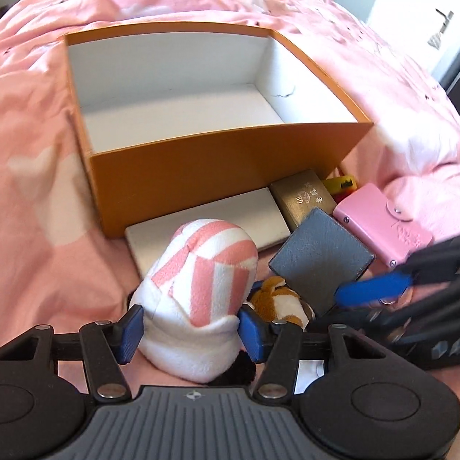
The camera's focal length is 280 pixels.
- the pink-striped white plush at (193, 292) width (real): 6 centimetres.
- the small orange-and-brown plush at (275, 301) or the orange box at (189, 113) farther away: The orange box.
- sensor-to-pink-striped white plush at (193, 292) distance: 13 centimetres.
